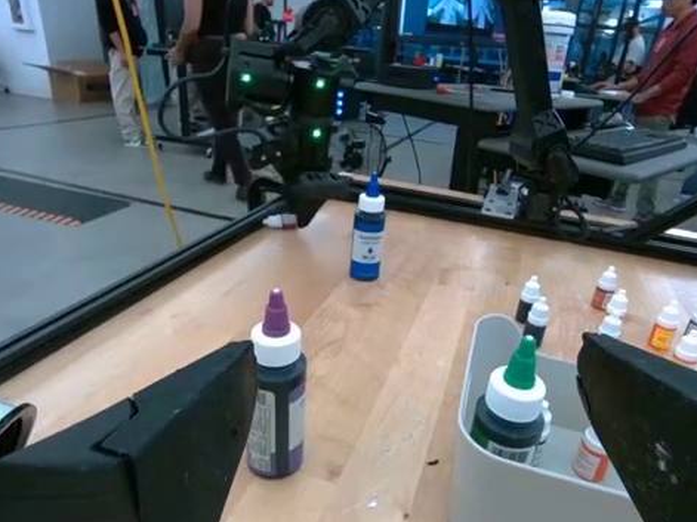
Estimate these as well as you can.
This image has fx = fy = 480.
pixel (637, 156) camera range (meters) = 0.913
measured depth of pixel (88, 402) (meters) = 0.326
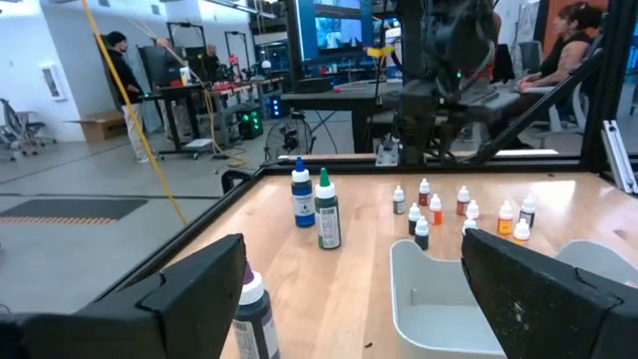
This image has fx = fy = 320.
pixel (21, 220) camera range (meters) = 2.468
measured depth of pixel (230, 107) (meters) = 3.990
